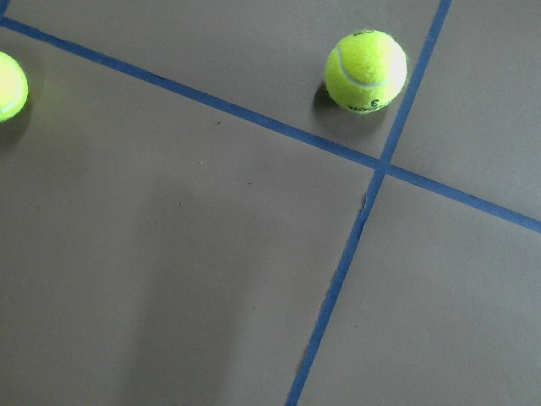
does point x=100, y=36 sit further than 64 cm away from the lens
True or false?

false

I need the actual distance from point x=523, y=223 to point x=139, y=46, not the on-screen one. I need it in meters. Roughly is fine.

0.40 m

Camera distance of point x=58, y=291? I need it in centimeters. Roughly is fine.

36 cm

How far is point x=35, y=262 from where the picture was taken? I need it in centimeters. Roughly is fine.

37 cm

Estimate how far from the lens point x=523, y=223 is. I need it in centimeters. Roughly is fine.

36 cm

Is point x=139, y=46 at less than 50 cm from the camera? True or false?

true

